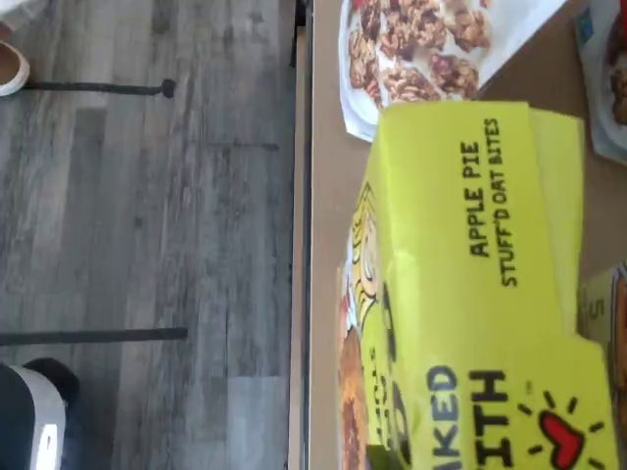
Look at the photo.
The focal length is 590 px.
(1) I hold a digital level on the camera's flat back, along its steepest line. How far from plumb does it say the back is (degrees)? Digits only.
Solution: 71
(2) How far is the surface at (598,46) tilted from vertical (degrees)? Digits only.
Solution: 4
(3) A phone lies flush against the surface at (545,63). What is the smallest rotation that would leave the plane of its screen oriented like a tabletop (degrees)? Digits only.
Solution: 0
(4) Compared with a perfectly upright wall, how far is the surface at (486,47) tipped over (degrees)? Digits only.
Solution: 2
